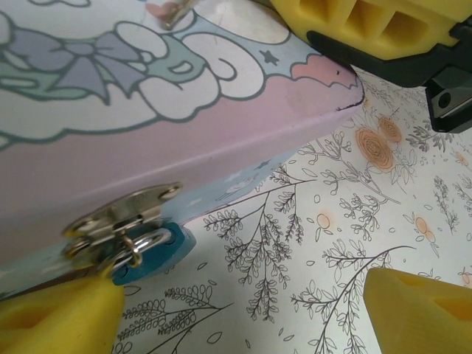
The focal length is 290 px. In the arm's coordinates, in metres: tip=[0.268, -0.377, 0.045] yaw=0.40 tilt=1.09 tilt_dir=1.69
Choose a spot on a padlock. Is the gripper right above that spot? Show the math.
Padlock: pixel (153, 254)
Going straight down, the gripper lands at: (210, 297)
Offset right in the picture ≈ -0.029 m
Offset up in the picture ≈ 0.007 m
Picture right, in the arm's axes = (cos(yaw), sin(yaw)) = (cos(0.40), sin(0.40)) = (0.921, 0.389)
Picture up, in the arm's axes = (-sin(yaw), cos(yaw)) = (-0.389, 0.921)
Move = offset right × picture right + offset up × picture up = -0.029 × (0.921, 0.389) + 0.007 × (-0.389, 0.921) = (-0.029, -0.005) m
New position = tip + move = (0.268, -0.377) + (-0.029, -0.005) = (0.239, -0.382) m
Distance to move = √((-0.029)² + (-0.005)²) = 0.029 m
Lined up (within 0.02 m)? 0.029 ≥ 0.02, so no
